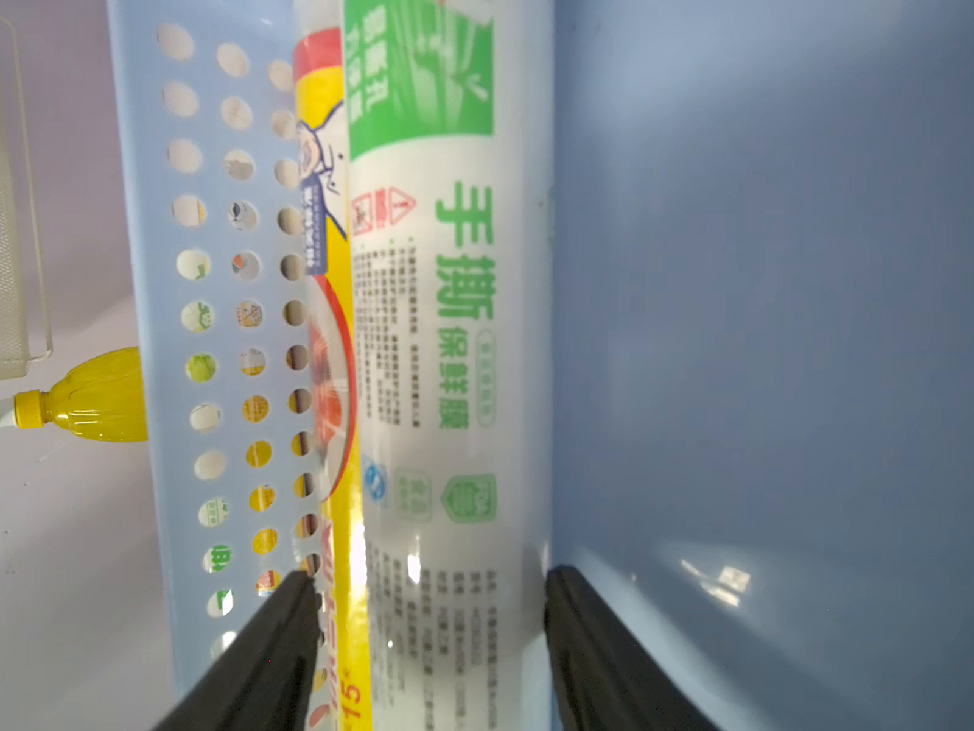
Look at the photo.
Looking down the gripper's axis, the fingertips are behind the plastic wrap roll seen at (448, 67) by 2.7 centimeters.
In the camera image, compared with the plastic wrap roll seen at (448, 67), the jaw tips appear lower.
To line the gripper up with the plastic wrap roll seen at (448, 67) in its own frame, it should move 0.3 centimeters right and 9.9 centimeters up.
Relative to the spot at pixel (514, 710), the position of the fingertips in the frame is higher.
